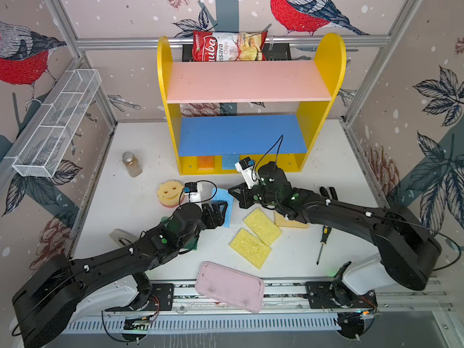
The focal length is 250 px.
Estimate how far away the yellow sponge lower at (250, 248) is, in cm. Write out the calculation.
Opposite edges: (234, 235), (266, 260)
Real span ≈ 12.9 cm
Span in the image = √((266 − 234)² + (260 − 235)²) = 41 px
Depth = focal length × real span / span in the image = 250 × 12.9 / 41 = 78.7 cm
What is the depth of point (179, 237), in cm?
61.8
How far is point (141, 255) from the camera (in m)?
0.550
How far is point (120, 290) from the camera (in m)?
0.585
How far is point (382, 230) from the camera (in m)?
0.451
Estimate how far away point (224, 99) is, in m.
0.727
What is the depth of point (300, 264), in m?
0.810
